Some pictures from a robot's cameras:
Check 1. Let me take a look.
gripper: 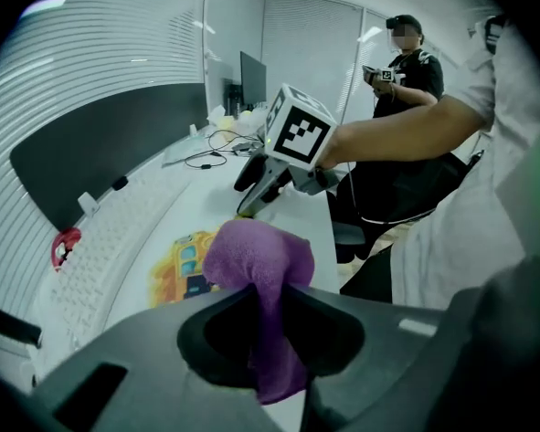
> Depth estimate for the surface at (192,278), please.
around 6.3 inches
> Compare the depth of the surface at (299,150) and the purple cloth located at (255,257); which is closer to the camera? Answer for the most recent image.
the purple cloth located at (255,257)
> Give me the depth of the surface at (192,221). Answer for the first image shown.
around 8.9 inches
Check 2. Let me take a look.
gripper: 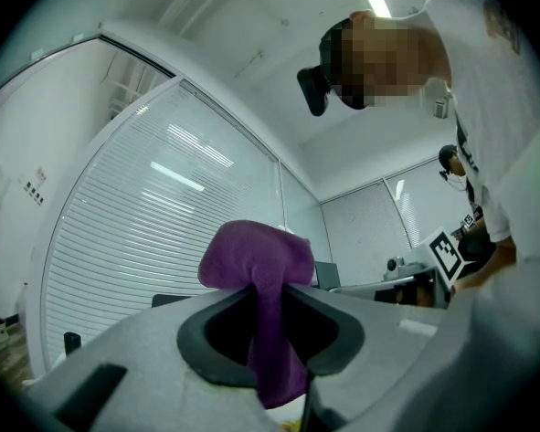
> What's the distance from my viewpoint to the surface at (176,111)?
around 25.3 inches
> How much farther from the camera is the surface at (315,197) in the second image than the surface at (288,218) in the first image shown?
80.0 inches
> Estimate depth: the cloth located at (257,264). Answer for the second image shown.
around 4.1 inches
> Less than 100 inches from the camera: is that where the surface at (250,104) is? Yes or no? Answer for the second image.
yes
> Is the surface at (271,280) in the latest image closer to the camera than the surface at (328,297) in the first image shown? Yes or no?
no
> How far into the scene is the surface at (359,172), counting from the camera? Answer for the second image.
around 80.4 inches
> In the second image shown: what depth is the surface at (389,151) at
around 69.6 inches
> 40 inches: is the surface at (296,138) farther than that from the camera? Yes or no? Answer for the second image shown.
yes
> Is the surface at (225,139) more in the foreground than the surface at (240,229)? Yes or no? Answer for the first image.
no
